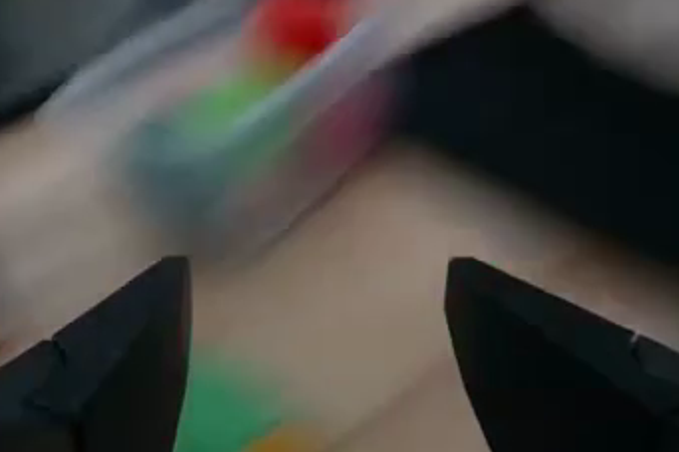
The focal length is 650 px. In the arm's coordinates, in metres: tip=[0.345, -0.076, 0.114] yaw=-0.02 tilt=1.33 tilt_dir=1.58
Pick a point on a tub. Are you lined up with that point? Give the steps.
Tub: pixel (257, 142)
Spot straight below the gripper: below the image
Gap right in the image: about -0.023 m
Gap up in the image: about 0.178 m
Image right, in the arm's axes = (cos(yaw), sin(yaw)) = (cos(-0.02), sin(-0.02)) = (1.000, -0.020)
Image up, in the arm's axes = (-sin(yaw), cos(yaw)) = (0.020, 1.000)
Move = gap right * image right + gap up * image up = -0.023 * (1.000, -0.020) + 0.178 * (0.020, 1.000) = (-0.019, 0.178) m
Target = tip + move = (0.345, -0.076) + (-0.019, 0.178) = (0.326, 0.102) m
Distance to move = sqrt((-0.019)^2 + 0.178^2) = 0.179 m
Lined up (within 0.02 m)? 0.179 >= 0.02, so no
